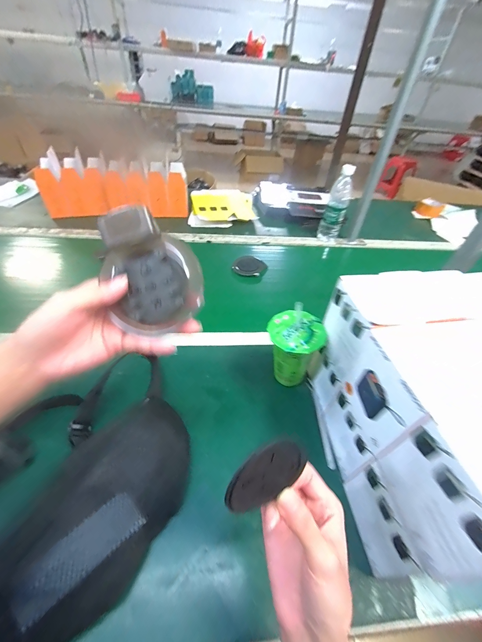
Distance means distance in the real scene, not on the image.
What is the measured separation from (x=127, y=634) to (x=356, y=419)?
33.0 cm

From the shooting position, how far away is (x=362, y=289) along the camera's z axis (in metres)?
0.339

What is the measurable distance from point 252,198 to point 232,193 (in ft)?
0.267

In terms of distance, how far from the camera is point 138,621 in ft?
0.879

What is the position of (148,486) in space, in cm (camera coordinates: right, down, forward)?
(-11.0, 19.7, 30.9)

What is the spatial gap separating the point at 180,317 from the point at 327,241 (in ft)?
2.493

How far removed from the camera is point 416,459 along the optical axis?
0.235m

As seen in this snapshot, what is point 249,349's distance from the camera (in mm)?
524

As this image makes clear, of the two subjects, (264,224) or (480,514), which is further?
(264,224)

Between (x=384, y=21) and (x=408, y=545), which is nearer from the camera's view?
(x=408, y=545)

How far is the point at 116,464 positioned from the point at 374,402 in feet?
1.002

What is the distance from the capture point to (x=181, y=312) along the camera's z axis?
22.7 cm

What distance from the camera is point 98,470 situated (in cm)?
29.8

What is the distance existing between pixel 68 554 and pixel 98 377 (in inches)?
9.09

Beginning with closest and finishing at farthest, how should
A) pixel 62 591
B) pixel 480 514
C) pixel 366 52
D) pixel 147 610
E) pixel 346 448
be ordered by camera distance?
pixel 480 514
pixel 62 591
pixel 147 610
pixel 346 448
pixel 366 52

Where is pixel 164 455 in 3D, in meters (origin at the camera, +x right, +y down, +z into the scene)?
(-0.098, 0.173, 0.334)

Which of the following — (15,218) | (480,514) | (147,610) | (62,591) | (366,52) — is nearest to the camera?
(480,514)

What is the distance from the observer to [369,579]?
29.6cm

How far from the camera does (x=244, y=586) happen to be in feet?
0.952

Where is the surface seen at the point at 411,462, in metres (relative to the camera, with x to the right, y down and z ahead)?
(0.158, 0.131, 0.241)

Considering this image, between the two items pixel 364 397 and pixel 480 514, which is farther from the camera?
pixel 364 397

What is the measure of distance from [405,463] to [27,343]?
1.141 ft

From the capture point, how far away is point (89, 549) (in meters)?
0.264
